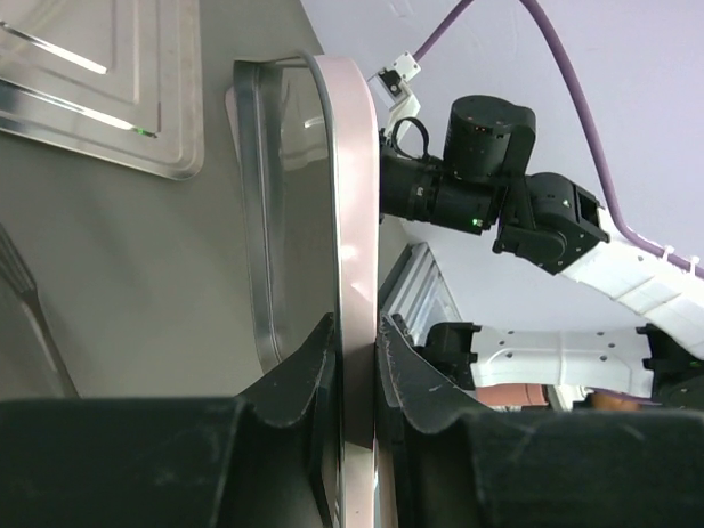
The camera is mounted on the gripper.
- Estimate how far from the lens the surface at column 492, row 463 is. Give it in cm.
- 3.1 centimetres
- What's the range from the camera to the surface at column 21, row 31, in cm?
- 33.4 centimetres
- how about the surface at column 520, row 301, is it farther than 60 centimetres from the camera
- Yes
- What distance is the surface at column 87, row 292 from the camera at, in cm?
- 33.8 centimetres
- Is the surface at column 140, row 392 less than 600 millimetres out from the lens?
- Yes
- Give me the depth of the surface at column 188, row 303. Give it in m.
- 0.411 metres
